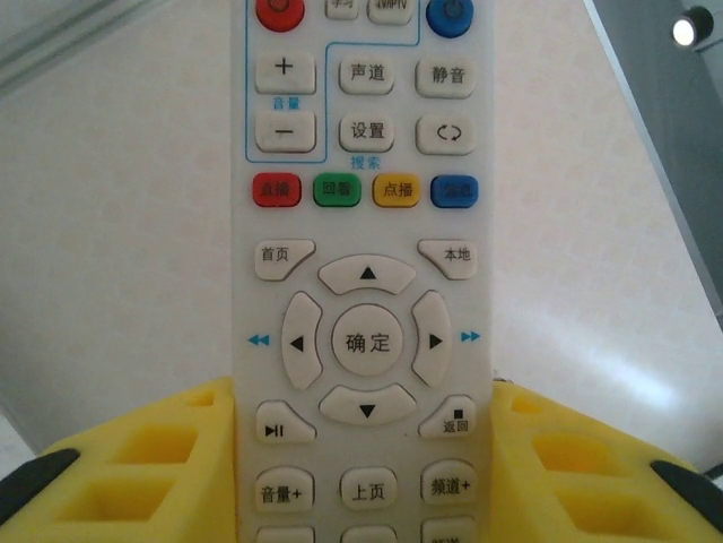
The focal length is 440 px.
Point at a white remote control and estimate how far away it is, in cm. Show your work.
Position in the image: (363, 130)
Edge pixels: (233, 271), (489, 271)
Apparent size = 489 − 233 = 256 px
Actual size ≈ 4.5 cm
Depth = focal length × actual size ÷ apparent size = 440 × 4.5 ÷ 256 = 7.7 cm
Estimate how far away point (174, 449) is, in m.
0.07
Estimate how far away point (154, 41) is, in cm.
57.6
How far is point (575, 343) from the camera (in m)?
0.67
